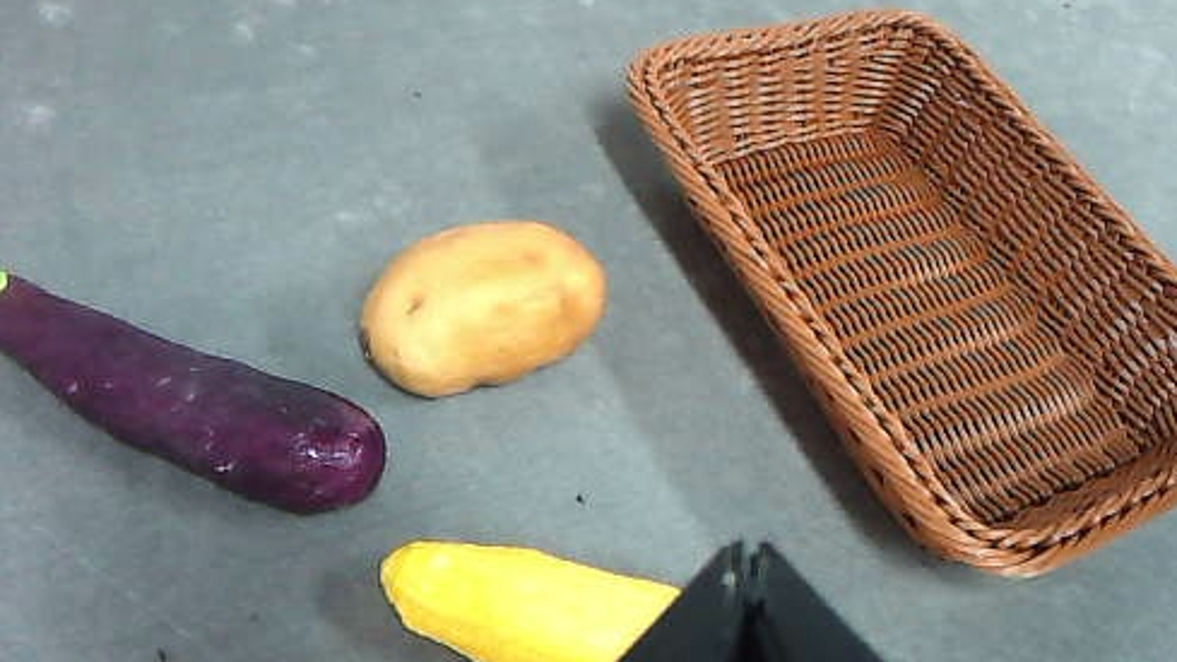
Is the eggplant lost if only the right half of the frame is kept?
Yes

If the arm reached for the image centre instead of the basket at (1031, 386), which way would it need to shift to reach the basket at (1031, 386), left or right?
Right

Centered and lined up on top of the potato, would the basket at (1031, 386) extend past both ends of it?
Yes

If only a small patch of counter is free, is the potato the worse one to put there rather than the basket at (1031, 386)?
No

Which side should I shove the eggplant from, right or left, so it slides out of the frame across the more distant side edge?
Left

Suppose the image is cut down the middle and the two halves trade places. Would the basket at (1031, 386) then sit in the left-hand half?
Yes

